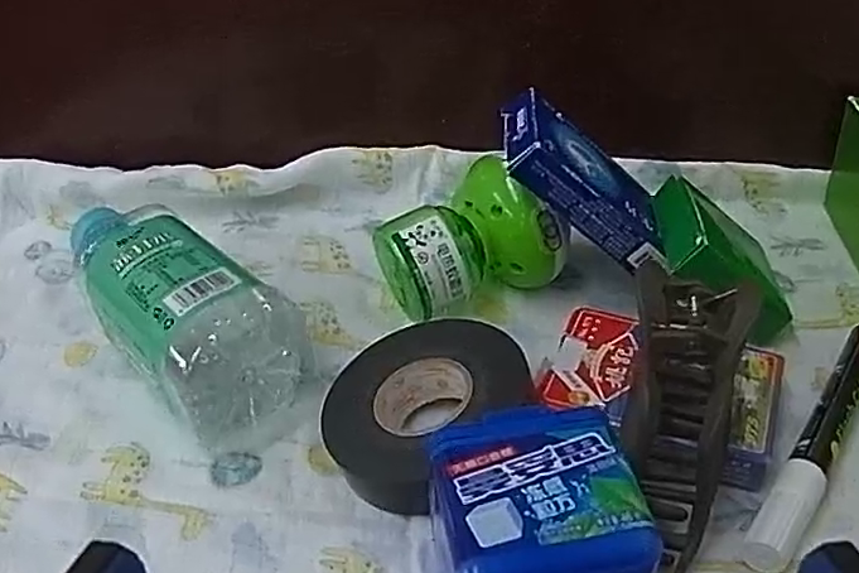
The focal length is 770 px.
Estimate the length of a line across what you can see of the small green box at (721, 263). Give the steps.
Actual size: about 7.8 cm
Edges: (653, 203), (790, 323)
Apparent size = sqrt((790 - 653)^2 + (323 - 203)^2) = 182 px
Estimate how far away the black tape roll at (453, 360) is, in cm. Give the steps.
Actual size: about 7.6 cm
Edges: (348, 480), (491, 326)
Apparent size = sqrt((491 - 348)^2 + (480 - 326)^2) = 210 px
Depth = focal length * actual size / apparent size = 770 * 7.6 / 210 = 27.9 cm
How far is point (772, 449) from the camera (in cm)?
25.1
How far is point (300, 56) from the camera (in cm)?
36.3
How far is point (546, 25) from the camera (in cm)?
35.4
